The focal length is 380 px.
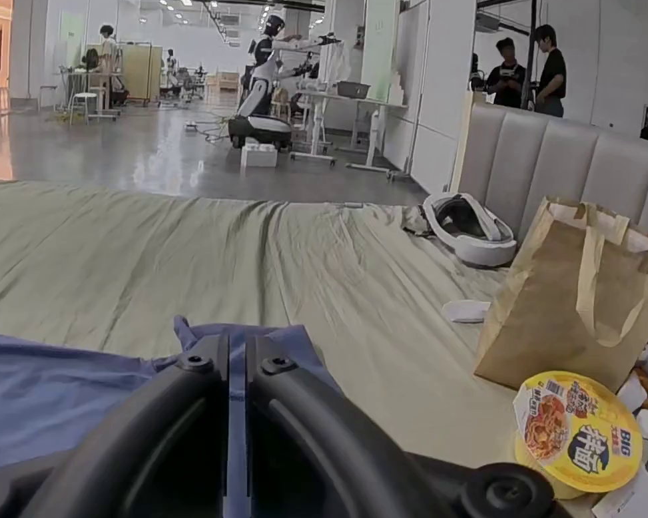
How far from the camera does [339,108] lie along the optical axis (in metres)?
5.224

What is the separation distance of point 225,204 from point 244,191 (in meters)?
1.926

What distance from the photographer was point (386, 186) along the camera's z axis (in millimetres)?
3497

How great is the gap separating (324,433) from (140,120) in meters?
6.079

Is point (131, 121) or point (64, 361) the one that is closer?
point (64, 361)

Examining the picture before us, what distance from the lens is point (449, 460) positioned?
1.257ft

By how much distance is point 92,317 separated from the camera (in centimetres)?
46.3

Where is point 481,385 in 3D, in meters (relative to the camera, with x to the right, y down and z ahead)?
(0.224, 0.180, 0.500)

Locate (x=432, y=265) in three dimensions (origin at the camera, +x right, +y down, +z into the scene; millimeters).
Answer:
(236, 19, 818)

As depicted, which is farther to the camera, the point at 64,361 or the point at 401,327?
the point at 401,327

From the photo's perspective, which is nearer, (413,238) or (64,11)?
(413,238)

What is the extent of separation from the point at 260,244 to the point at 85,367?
459 mm

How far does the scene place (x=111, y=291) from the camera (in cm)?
52.6

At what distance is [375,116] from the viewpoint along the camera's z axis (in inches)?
167.86

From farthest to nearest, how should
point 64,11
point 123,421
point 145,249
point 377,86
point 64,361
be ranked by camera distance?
point 64,11 > point 377,86 > point 145,249 > point 64,361 > point 123,421

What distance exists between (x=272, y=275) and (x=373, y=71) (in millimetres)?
3974

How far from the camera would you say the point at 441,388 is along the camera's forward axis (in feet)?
1.603

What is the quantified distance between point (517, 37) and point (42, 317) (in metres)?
9.538

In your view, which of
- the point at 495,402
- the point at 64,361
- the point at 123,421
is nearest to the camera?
the point at 123,421

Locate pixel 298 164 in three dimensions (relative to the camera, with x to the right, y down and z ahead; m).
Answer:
(-0.255, -0.971, 3.824)

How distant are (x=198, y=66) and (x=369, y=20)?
3509 mm

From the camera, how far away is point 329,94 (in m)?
3.742

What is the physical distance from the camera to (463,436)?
0.417 metres
